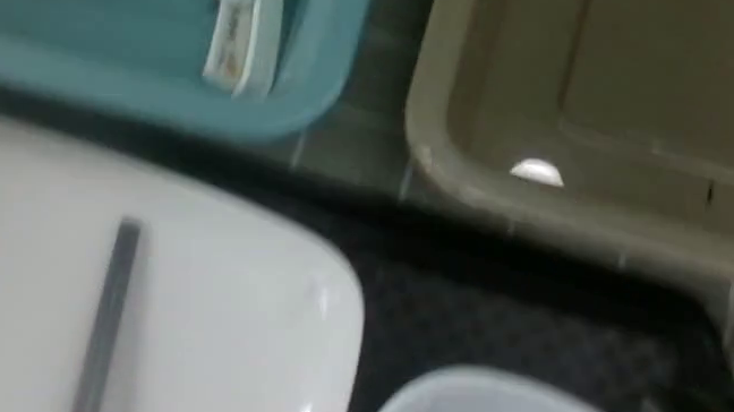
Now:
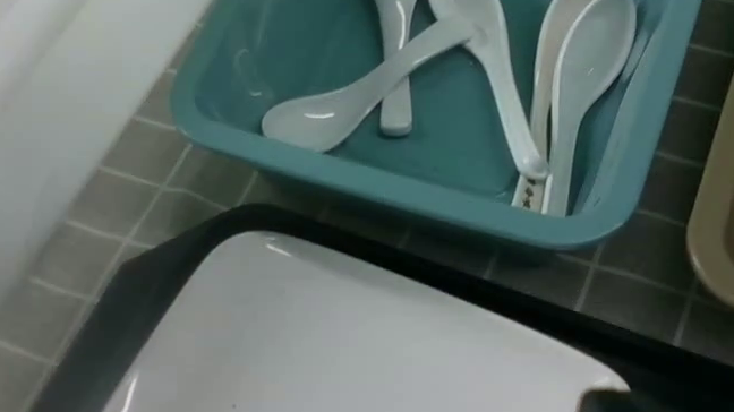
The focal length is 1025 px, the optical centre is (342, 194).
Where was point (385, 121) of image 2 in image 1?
out of view
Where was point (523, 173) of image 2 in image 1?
[224, 0]
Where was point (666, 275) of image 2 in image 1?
[393, 113]
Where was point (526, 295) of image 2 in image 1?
[233, 155]
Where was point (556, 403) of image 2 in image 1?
[270, 287]
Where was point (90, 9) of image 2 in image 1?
out of view
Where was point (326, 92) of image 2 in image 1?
out of view
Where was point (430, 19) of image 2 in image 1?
out of view
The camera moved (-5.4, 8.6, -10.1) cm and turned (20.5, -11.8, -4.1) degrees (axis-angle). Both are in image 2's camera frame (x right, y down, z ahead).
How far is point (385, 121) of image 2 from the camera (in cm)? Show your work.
Same point in image 1: out of view, so can't triangulate
Estimated depth ≈ 58.4 cm
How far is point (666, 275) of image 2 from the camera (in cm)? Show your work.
Same point in image 1: (393, 113)
Lens distortion: small
Without the rotation = (393, 113) rotated by (-20.5, 11.8, 4.1) degrees = (611, 505)
Shift in y = 505 − 275 = 230 px
Pixels from centre = 505 − 194 = 311 px
Depth = (focal length × move down − pixels from centre × move ahead) ÷ shift = (1025 × 8.6 − 311 × (-10.1)) ÷ 230 = (8815 − (-3141.1)) ÷ 230 = 11956.1 ÷ 230 = 52.0 cm
